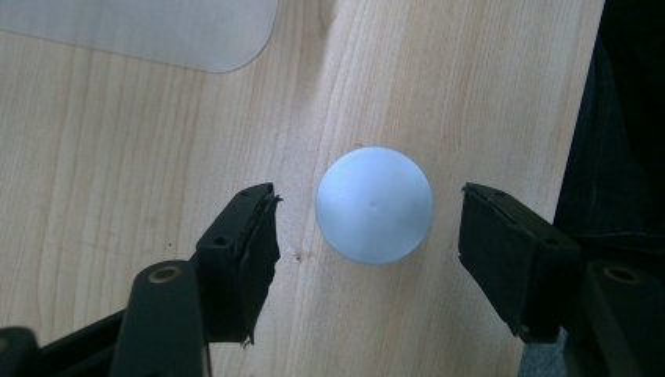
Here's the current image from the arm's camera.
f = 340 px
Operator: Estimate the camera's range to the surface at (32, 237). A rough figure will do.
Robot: approx. 181 mm
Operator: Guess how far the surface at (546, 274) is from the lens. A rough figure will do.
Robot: approx. 69 mm
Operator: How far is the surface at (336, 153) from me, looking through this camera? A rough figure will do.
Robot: approx. 167 mm
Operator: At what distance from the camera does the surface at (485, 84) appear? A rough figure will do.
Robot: approx. 162 mm
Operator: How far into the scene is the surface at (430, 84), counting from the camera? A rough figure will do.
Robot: approx. 164 mm
